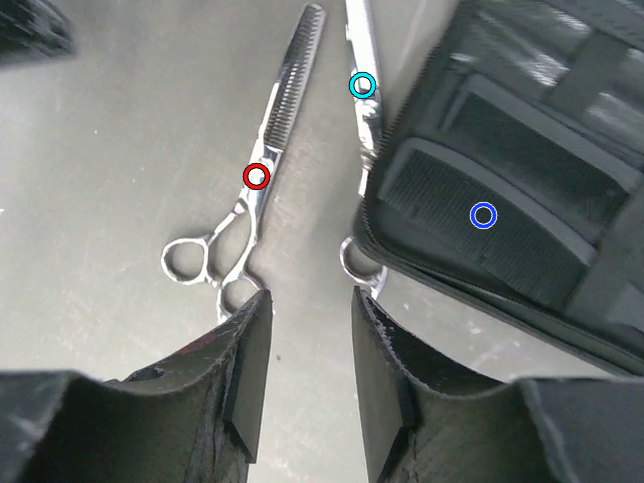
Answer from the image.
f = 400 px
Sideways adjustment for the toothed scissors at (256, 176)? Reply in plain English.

27 mm left, roughly.

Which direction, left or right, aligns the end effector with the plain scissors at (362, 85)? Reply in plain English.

Right, as far as I can tell.

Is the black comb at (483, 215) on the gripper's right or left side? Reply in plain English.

Easy: right.

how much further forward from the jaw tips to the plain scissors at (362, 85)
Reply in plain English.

Something like 81 mm.

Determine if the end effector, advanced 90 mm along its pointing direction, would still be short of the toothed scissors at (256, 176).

Nope

